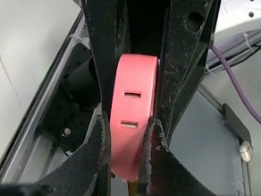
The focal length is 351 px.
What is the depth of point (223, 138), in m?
0.886
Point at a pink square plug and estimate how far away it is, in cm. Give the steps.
Position in the image: (131, 99)
Edge pixels: (110, 114), (149, 119)
Size in pixels = √((149 − 110)² + (119 − 114)²) = 39 px
True size ≈ 1.6 cm
Distance = focal length × true size / size in pixels = 351 × 1.6 / 39 = 14.4 cm
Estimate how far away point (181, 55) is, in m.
0.156
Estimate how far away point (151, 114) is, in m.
0.150
